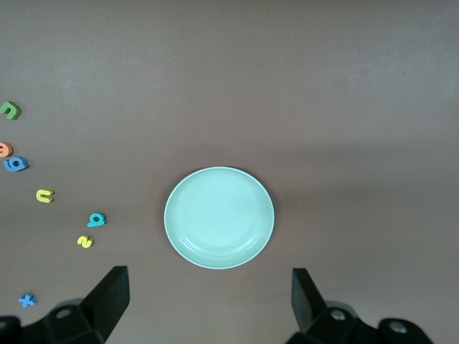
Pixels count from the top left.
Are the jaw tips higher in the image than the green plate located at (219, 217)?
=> No.
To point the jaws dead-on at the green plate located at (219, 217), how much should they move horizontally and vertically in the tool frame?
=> Go 0.9 cm left and 6.4 cm down.
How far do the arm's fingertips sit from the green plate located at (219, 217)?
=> The gap is 35.8 cm.
